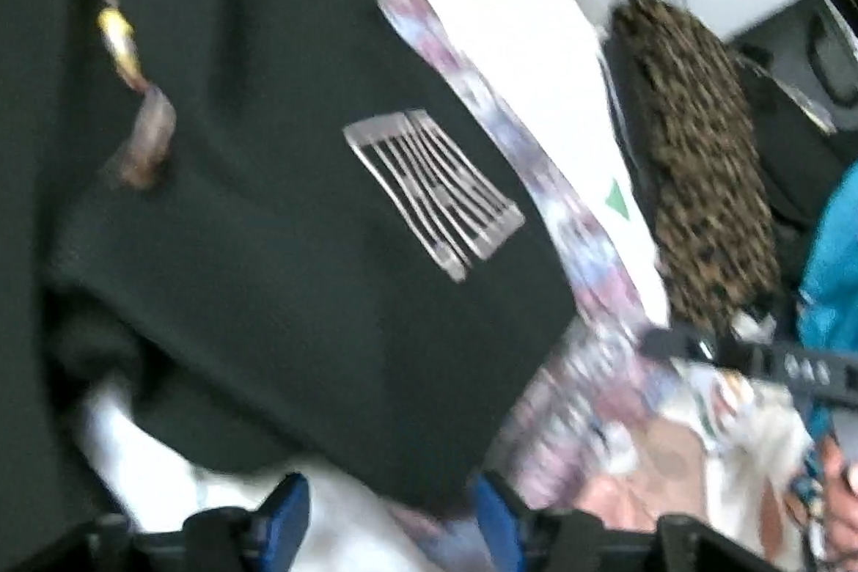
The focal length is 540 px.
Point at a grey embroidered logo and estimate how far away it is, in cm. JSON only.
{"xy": [433, 193], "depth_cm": 24.0}
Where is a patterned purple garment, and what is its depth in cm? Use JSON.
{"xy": [551, 222], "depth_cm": 28.6}
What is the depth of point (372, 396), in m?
0.188
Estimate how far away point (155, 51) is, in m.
0.188
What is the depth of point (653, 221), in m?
0.356
